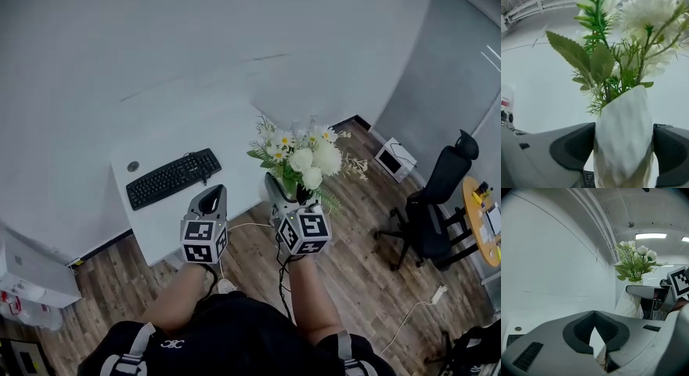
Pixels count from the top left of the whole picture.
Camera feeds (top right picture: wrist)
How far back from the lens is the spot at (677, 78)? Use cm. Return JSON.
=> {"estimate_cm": 84.5}
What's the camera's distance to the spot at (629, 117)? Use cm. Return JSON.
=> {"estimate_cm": 6.5}
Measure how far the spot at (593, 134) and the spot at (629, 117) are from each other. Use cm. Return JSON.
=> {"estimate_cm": 4.3}
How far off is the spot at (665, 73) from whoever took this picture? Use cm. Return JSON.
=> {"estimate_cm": 91.2}
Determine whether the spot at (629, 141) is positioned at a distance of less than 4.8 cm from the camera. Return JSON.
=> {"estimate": false}
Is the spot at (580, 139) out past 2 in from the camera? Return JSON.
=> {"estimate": true}
